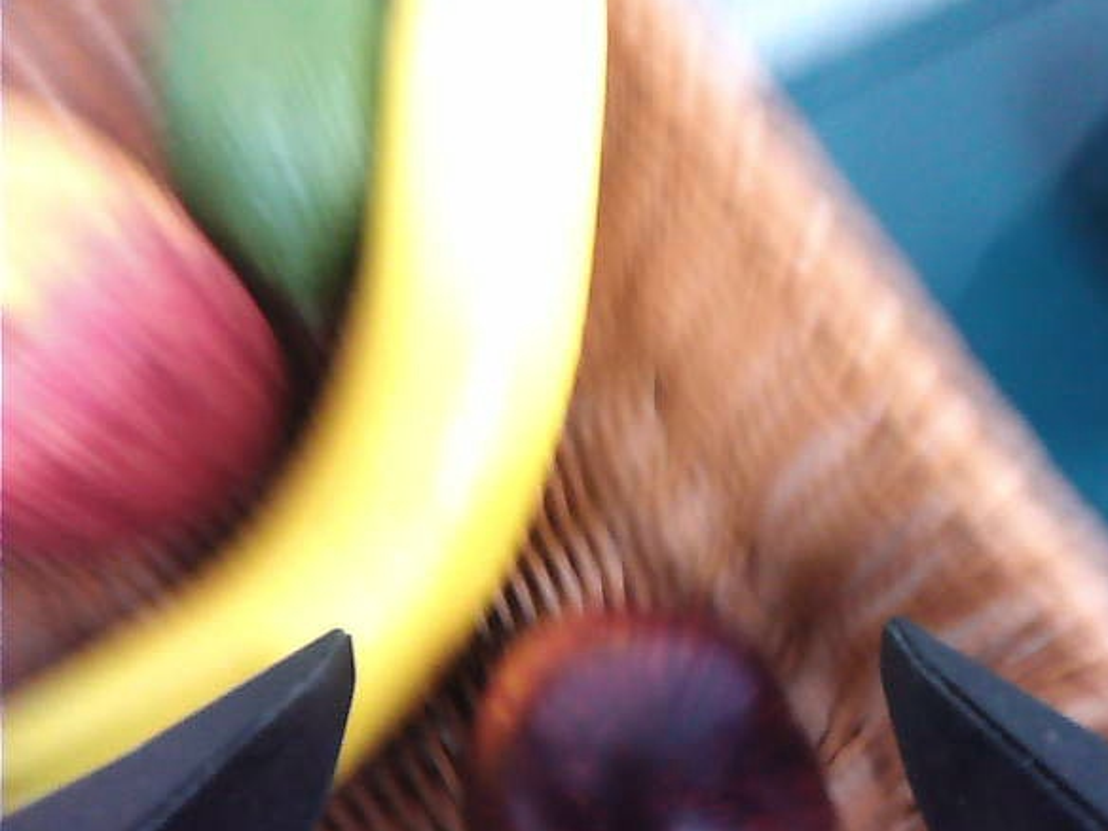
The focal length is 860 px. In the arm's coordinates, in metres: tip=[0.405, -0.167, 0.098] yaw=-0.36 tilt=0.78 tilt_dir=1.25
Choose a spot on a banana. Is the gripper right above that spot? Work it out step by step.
Banana: pixel (448, 365)
Spot straight below the gripper: (630, 662)
Offset right in the picture ≈ -0.031 m
Offset up in the picture ≈ 0.051 m
Picture right, in the arm's axes = (cos(yaw), sin(yaw)) = (cos(-0.36), sin(-0.36)) = (0.936, -0.352)
Picture up, in the arm's axes = (-sin(yaw), cos(yaw)) = (0.352, 0.936)
Move = offset right × picture right + offset up × picture up = -0.031 × (0.936, -0.352) + 0.051 × (0.352, 0.936) = (-0.011, 0.059) m
Target = tip + move = (0.405, -0.167) + (-0.011, 0.059) = (0.394, -0.108) m
Distance to move = √((-0.011)² + 0.059²) = 0.060 m
Lined up (within 0.02 m)? 0.060 ≥ 0.02, so no
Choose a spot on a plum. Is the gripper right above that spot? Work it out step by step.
Plum: pixel (655, 763)
Spot straight below the gripper: (630, 662)
Offset right in the picture ≈ 0.003 m
Offset up in the picture ≈ -0.015 m
Picture right, in the arm's axes = (cos(yaw), sin(yaw)) = (cos(-0.36), sin(-0.36)) = (0.936, -0.352)
Picture up, in the arm's axes = (-sin(yaw), cos(yaw)) = (0.352, 0.936)
Move = offset right × picture right + offset up × picture up = 0.003 × (0.936, -0.352) + (-0.015) × (0.352, 0.936) = (-0.002, -0.015) m
Target = tip + move = (0.405, -0.167) + (-0.002, -0.015) = (0.403, -0.182) m
Distance to move = √((-0.002)² + (-0.015)²) = 0.015 m
Lined up (within 0.02 m)? 0.015 < 0.02, so yes
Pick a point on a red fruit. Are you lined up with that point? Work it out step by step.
Red fruit: pixel (124, 386)
Spot straight below the gripper: (630, 662)
Offset right in the picture ≈ -0.083 m
Offset up in the picture ≈ 0.044 m
Picture right, in the arm's axes = (cos(yaw), sin(yaw)) = (cos(-0.36), sin(-0.36)) = (0.936, -0.352)
Picture up, in the arm's axes = (-sin(yaw), cos(yaw)) = (0.352, 0.936)
Move = offset right × picture right + offset up × picture up = -0.083 × (0.936, -0.352) + 0.044 × (0.352, 0.936) = (-0.062, 0.070) m
Target = tip + move = (0.405, -0.167) + (-0.062, 0.070) = (0.343, -0.097) m
Distance to move = √((-0.062)² + 0.070²) = 0.094 m
Lined up (within 0.02 m)? 0.094 ≥ 0.02, so no
